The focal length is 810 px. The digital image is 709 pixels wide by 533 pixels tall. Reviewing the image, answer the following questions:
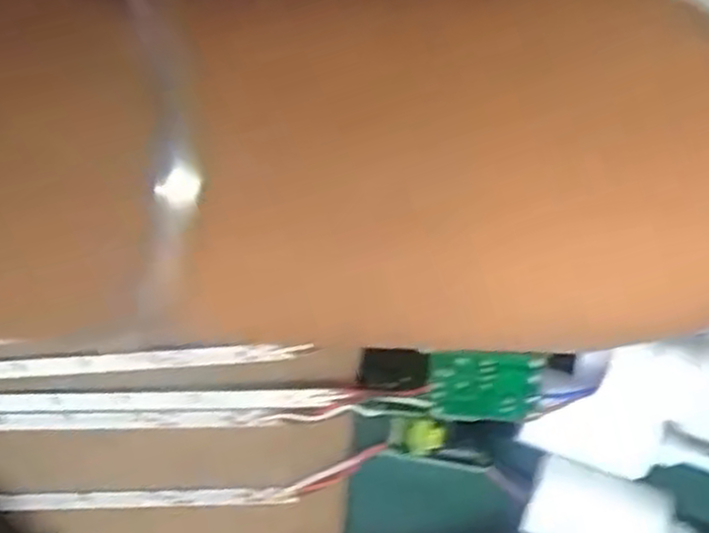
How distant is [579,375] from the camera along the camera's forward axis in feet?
0.833

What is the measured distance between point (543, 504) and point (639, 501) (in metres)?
0.032

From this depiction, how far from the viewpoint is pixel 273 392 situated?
0.290m

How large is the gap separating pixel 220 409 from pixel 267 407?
0.056 feet

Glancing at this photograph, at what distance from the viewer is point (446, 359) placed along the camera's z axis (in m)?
0.258

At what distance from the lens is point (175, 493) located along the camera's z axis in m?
0.296

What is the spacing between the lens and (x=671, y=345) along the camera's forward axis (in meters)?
0.228

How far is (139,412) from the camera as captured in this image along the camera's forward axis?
296mm

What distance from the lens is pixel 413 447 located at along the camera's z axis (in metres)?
0.263

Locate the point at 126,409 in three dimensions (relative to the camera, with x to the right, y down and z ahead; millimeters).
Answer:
(-78, 52, 296)

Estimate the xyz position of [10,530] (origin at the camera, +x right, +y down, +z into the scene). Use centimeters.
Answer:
(-11.7, 9.3, 29.1)

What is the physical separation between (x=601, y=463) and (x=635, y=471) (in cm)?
1.1

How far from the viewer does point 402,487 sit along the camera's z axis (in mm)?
281

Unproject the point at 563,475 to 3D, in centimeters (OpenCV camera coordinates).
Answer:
(6.9, 7.0, 25.6)

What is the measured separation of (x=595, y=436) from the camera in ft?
0.814
